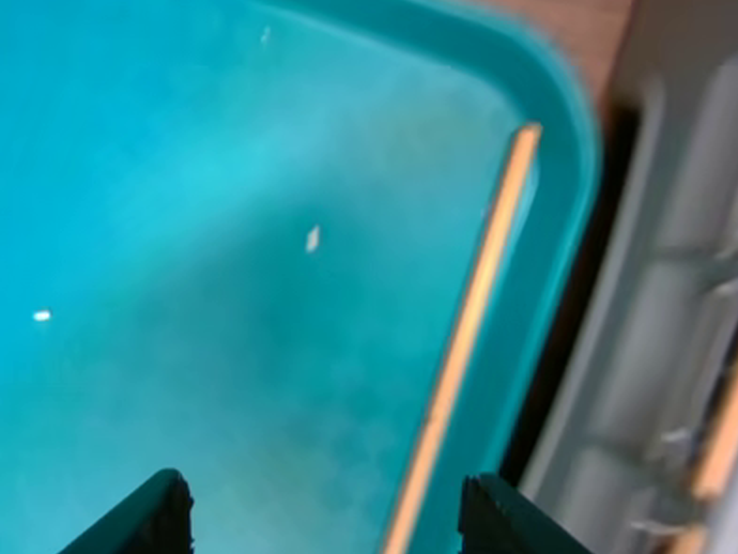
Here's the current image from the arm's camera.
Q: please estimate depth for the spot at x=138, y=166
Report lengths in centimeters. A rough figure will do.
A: about 20 centimeters
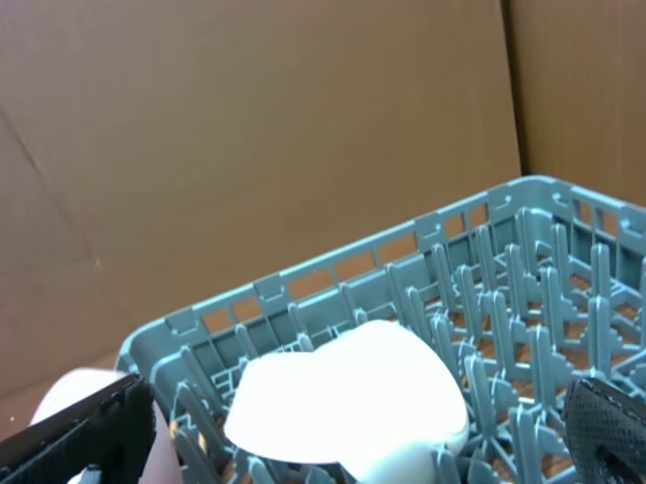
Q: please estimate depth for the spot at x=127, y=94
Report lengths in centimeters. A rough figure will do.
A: about 54 centimeters
